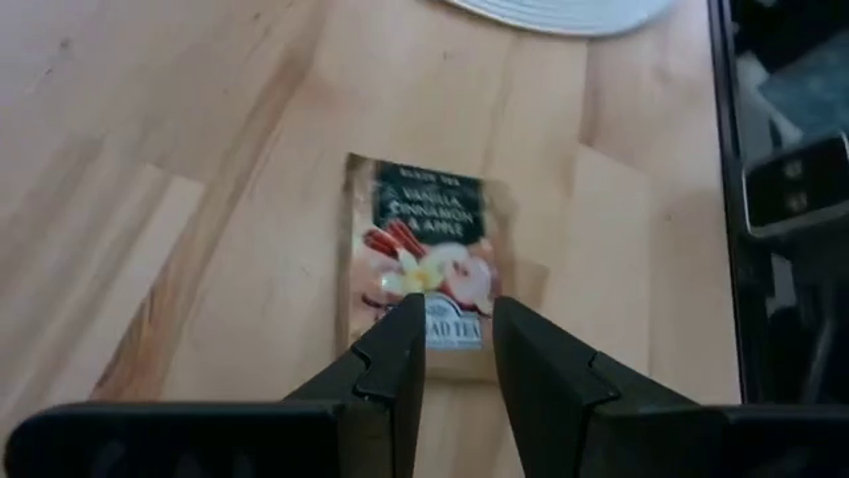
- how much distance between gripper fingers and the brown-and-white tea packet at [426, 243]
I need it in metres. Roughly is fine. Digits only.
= 0.04
